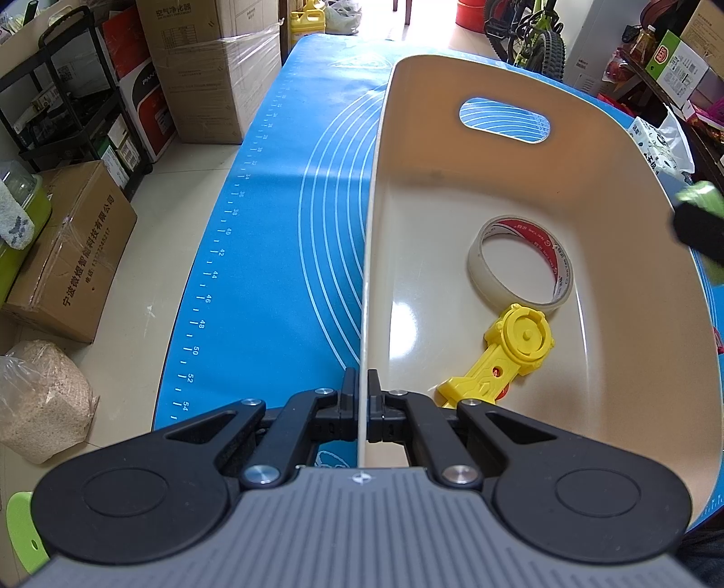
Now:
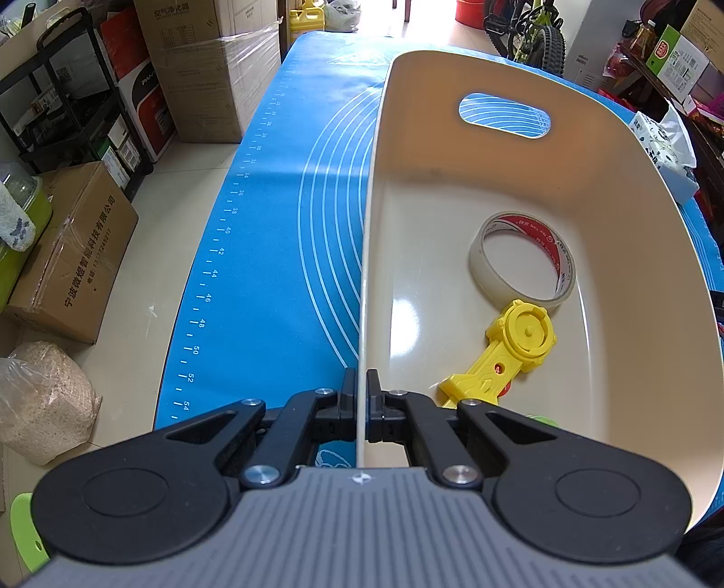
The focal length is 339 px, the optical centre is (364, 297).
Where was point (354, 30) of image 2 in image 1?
[355, 32]
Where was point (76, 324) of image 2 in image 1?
[74, 323]
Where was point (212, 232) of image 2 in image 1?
[213, 233]
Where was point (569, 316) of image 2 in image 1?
[567, 320]
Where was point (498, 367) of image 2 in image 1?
[496, 370]
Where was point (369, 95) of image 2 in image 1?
[369, 98]
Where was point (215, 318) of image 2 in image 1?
[215, 318]
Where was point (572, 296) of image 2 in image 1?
[569, 300]
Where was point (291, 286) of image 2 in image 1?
[291, 288]
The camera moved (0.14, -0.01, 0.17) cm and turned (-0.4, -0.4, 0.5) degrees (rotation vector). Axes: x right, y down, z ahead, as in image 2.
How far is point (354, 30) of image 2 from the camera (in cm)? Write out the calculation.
Match in image 1: (355, 32)
Lens distortion: too large to triangulate
Depth by eye: about 129.9 cm
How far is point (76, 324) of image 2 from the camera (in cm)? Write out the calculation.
Match in image 1: (74, 323)
Lens distortion: too large to triangulate
Depth by eye: about 55.0 cm
